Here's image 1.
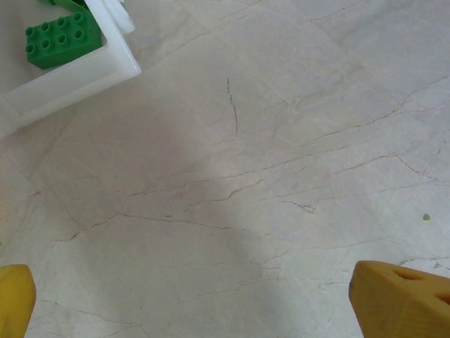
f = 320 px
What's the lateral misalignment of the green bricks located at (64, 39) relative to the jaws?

Left 105 millimeters.

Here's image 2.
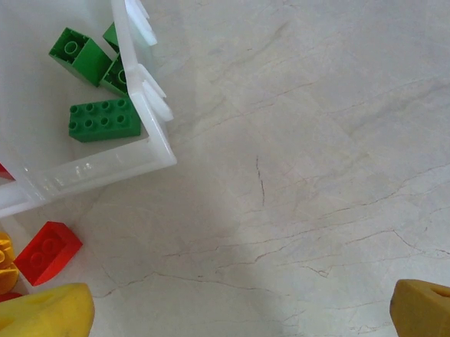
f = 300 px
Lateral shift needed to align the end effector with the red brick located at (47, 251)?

Left 169 millimeters.

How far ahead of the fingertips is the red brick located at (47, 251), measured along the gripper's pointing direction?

~141 millimeters.

